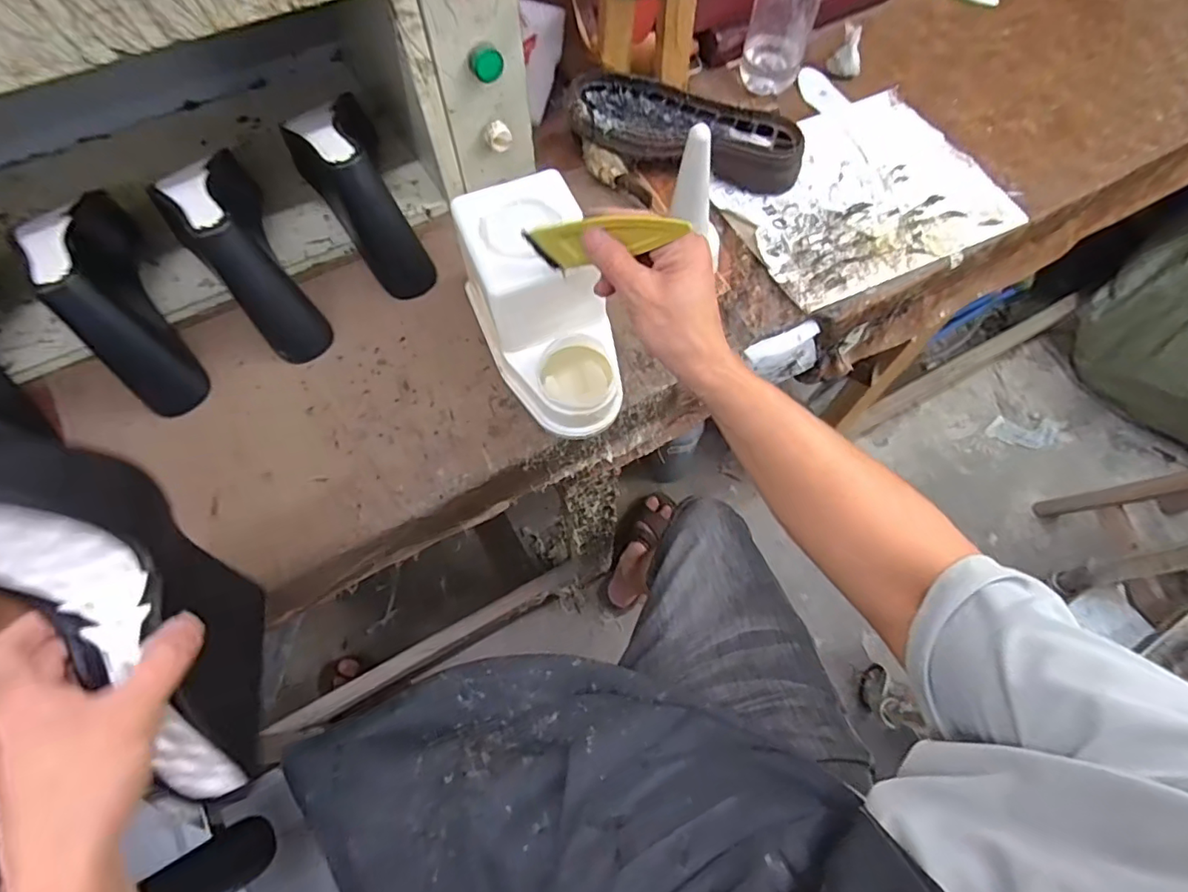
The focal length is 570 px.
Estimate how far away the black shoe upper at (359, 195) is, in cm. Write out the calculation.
Opposite edges: (317, 109), (406, 300)
Physical span parallel to the image plane: about 20.3 cm
Span in the image = sqrt((406 - 317)^2 + (300 - 109)^2) = 211 px
Distance from the camera = focal length * physical span / span in the image = 570 * 20.3 / 211 = 54.8 cm
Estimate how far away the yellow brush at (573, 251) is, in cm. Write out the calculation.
Opposite edges: (534, 250), (690, 225)
Physical span parallel to the image plane: about 10.7 cm
Span in the image = sqrt((690 - 534)^2 + (250 - 225)^2) = 158 px
Distance from the camera = focal length * physical span / span in the image = 570 * 10.7 / 158 = 38.6 cm
